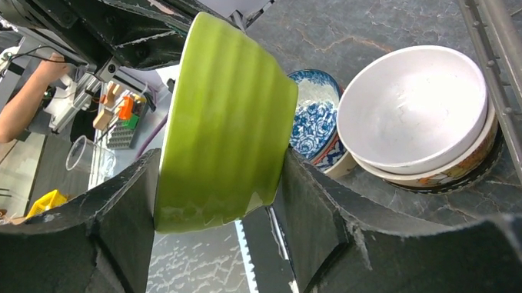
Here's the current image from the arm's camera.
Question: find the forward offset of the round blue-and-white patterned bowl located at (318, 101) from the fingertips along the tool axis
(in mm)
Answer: Roughly 177 millimeters.

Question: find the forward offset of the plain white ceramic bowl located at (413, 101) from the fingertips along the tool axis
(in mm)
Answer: Roughly 121 millimeters.

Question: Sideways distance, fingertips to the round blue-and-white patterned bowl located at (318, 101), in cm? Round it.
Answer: 11 centimeters to the right.

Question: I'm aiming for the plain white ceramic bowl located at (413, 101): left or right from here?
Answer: Right.

